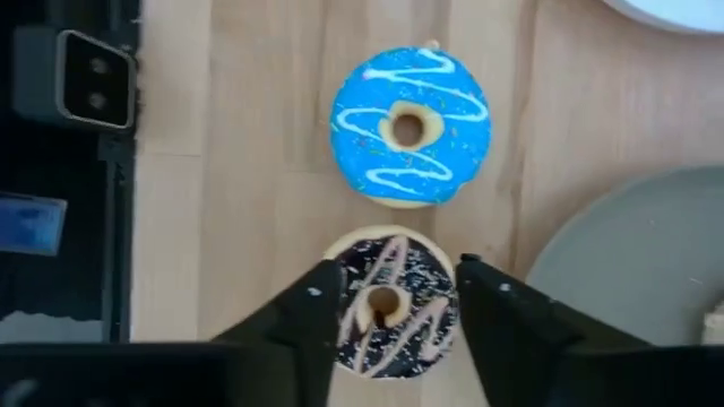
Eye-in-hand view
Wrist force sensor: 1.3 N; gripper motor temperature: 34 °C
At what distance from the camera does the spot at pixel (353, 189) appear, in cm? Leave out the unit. 19.7
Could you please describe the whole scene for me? Two donuts lie on a light wooden surface, one with blue icing and white zigzags and the other with dark icing, sprinkles and pale pink stripes. The black fingers of a gripper are on either side of the dark donut. Part of a grey, plate-like object is at the right, and there is a dark area with a few objects at the left.
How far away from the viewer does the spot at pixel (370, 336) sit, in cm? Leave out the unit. 19.1
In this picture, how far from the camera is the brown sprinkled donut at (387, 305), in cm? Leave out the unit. 19.4
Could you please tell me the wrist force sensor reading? 1.3 N
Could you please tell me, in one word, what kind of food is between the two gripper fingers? Donut
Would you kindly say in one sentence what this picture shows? The picture shows a black gripper reaching around a dark-iced donut on a wooden surface, with a blue-iced donut nearby.
